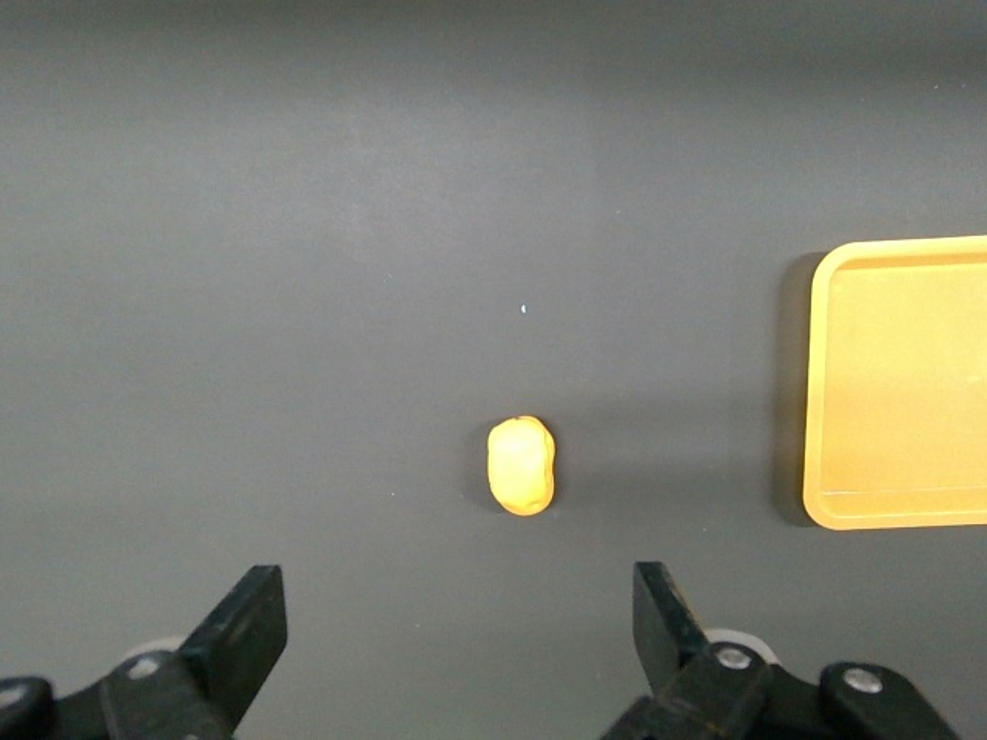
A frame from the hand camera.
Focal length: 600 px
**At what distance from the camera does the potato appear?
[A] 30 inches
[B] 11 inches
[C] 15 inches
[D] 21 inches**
D

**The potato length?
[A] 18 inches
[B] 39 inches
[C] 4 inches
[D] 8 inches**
C

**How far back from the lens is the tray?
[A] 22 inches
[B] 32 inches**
A

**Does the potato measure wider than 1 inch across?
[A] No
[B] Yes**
B

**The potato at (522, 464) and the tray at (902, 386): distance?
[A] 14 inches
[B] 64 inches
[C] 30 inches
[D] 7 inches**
A

